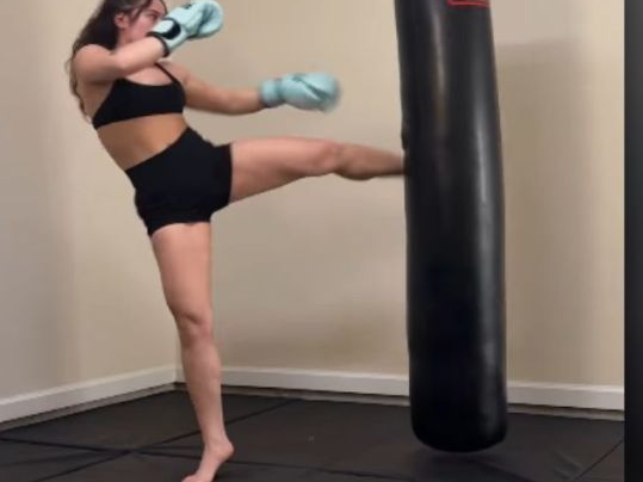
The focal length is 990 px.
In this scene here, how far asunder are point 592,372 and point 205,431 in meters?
1.36

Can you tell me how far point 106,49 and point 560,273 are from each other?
163cm

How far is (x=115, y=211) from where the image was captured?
359 centimetres

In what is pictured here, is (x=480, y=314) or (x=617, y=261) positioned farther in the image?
(x=617, y=261)

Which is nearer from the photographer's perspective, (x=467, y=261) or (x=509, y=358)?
(x=467, y=261)

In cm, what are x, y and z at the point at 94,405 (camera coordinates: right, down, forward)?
(-79, 57, 340)

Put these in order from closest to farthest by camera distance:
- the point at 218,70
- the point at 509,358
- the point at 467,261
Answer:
the point at 467,261 → the point at 509,358 → the point at 218,70

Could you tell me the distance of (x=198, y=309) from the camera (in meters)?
2.21

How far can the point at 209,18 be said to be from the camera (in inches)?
89.3

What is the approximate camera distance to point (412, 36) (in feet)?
7.57

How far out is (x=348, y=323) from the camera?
3.52 meters

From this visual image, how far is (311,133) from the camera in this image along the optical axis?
3.57 metres

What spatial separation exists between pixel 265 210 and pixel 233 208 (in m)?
0.15

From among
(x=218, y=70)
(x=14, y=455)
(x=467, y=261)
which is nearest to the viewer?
(x=467, y=261)

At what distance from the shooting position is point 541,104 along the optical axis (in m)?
3.16

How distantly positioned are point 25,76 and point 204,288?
4.43ft

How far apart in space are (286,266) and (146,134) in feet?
4.77

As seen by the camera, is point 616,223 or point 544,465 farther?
point 616,223

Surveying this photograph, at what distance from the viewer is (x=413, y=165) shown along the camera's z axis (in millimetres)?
2298

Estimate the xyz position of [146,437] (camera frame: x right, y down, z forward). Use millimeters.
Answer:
(-512, 573, 2856)

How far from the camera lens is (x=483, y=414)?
2261 millimetres

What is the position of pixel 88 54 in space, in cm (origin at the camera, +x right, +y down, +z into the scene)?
(-51, -41, 219)

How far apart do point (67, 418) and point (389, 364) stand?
111 cm
